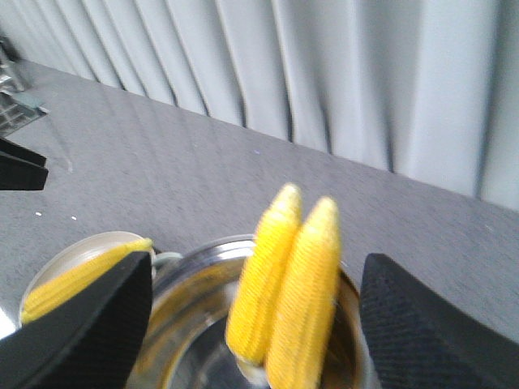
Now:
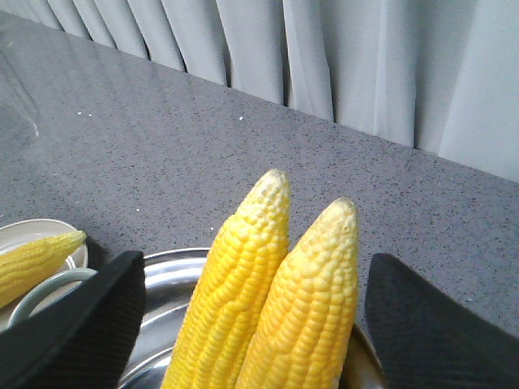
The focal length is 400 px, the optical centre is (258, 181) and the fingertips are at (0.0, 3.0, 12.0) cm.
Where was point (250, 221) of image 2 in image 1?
[280, 212]
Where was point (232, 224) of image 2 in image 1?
[270, 214]
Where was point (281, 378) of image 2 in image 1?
[305, 296]
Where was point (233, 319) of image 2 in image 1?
[273, 268]
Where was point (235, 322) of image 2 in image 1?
[275, 270]
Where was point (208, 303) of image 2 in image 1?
[258, 260]
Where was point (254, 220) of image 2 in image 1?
[282, 211]
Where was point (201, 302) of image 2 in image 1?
[254, 260]
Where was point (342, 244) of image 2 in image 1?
[331, 220]
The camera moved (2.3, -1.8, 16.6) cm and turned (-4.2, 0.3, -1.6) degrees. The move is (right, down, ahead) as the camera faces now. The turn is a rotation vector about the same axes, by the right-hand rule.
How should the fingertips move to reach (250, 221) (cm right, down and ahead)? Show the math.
Match in image 1: (280, 212)
Lens distortion: small
Without the rotation = (280, 212) rotated by (4.2, -0.3, 1.6) degrees = (277, 183)
Disparity in y = 183 - 221 = -38 px
Pixels from centre = 183 - 181 = 2 px
Depth = (focal length × move down - pixels from centre × move ahead) / disparity = (400 × (-1.8) - 2 × 16.6) / (-38) = (-720 - 33.2) / (-38) = -753.2 / (-38) = 19.8 cm
Right of the camera = (x - centre x) × depth / focal length = (250 - 258) × 19.8 / 400 = -0.4 cm
Down from the camera = (y - centre y) × depth / focal length = (221 - 181) × 19.8 / 400 = 2.0 cm
From the fingertips = (right, down, depth) - fingertips = (-0.4, 2.0, 19.8) - (0.0, 3.0, 12.0) = (-0.4, -1.0, 7.8) cm
Between the fingers? no
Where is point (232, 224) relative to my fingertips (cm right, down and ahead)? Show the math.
Match in image 1: (270, 214)
Lens distortion: small
Without the rotation = (270, 214) rotated by (4.2, -0.3, 1.6) degrees = (267, 185)
Disparity in y = 185 - 224 = -39 px
Pixels from centre = 185 - 181 = 4 px
Depth = (focal length × move down - pixels from centre × move ahead) / disparity = (400 × (-1.8) - 4 × 16.6) / (-39) = (-720 - 66.4) / (-39) = -786.4 / (-39) = 20.2 cm
Right of the camera = (x - centre x) × depth / focal length = (232 - 258) × 20.2 / 400 = -1.3 cm
Down from the camera = (y - centre y) × depth / focal length = (224 - 181) × 20.2 / 400 = 2.2 cm
From the fingertips = (right, down, depth) - fingertips = (-1.3, 2.2, 20.2) - (0.0, 3.0, 12.0) = (-1.3, -0.8, 8.2) cm
Between the fingers? no
